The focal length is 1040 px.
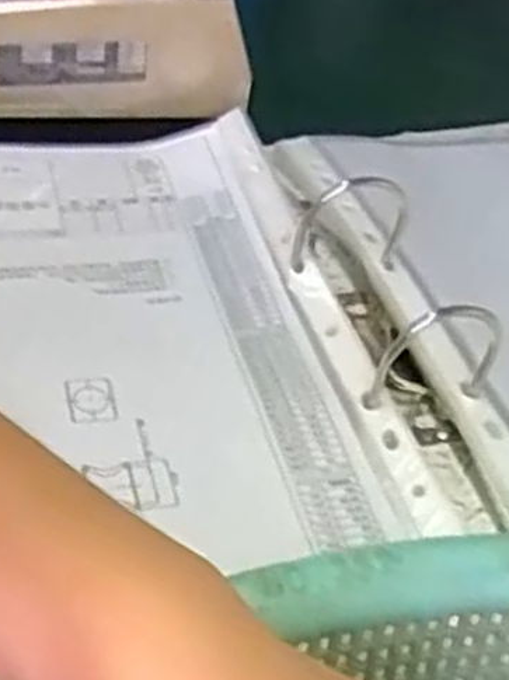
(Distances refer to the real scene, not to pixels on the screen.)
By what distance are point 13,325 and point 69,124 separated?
0.145 metres

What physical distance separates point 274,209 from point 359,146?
90 millimetres

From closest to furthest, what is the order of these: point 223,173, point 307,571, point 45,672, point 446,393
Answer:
1. point 45,672
2. point 307,571
3. point 446,393
4. point 223,173

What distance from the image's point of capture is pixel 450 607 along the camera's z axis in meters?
0.293

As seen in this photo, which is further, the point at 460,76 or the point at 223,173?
the point at 460,76

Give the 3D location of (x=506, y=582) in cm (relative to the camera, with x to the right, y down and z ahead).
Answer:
(6.7, 6.5, 29.5)

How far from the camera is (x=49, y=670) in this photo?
0.229m

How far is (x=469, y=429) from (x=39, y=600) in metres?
0.234

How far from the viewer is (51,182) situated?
47.7 centimetres

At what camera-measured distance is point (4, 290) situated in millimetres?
427

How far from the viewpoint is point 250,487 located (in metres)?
0.387

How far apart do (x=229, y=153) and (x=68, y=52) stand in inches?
3.66

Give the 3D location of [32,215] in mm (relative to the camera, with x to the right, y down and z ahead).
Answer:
(-101, -57, 464)

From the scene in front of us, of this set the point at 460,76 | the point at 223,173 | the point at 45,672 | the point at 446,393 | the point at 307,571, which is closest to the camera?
the point at 45,672

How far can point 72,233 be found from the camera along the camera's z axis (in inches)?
18.15

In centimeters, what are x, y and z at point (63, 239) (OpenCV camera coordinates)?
(-8.5, -4.5, 45.6)

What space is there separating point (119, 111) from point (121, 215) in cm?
7.8

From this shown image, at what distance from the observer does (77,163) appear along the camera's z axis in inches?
19.41

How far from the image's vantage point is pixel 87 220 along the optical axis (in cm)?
46.8

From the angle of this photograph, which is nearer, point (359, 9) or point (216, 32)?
point (216, 32)

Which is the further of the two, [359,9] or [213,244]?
[359,9]

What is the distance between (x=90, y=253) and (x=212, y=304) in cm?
6.1

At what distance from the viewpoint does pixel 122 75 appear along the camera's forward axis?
51.0 cm
